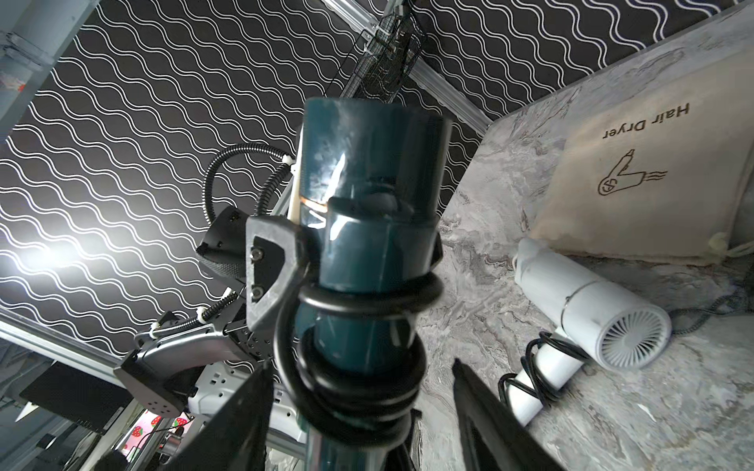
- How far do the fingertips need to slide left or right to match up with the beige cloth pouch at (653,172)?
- It comes to 337 mm right.
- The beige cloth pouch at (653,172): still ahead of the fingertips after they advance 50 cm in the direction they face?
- Nope.
